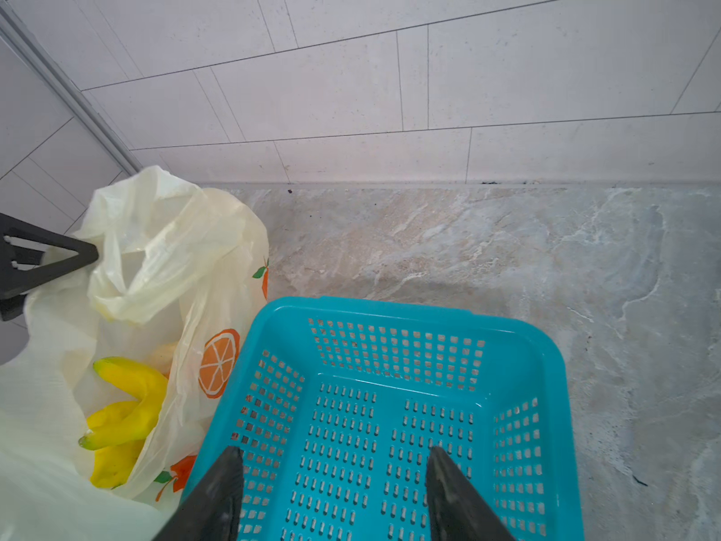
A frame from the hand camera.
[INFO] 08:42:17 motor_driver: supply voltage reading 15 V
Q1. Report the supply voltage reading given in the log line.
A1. The supply voltage reading is 15 V.

Q2. Based on this photo, what's the distance between the spot at pixel [422, 355] and the teal basket at [411, 309] in meters?
A2. approximately 0.049m

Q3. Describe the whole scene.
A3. A teal plastic basket with perforated sides sits on a grey marbled surface in front of a pale panelled wall. To its left is a whitish plastic bag with orange fruit prints, holding some yellow items, with a black gripper-like tool at its top. Two dark gripper fingers reach in from the bottom edge of the photo.

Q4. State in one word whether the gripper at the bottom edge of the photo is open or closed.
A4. Open

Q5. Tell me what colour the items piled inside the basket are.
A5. The visible part of the basket is empty; the yellow items are in the plastic bag beside it.

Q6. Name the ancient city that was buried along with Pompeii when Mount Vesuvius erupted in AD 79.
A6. Herculaneum was also buried by the eruption of Mount Vesuvius in AD 79.

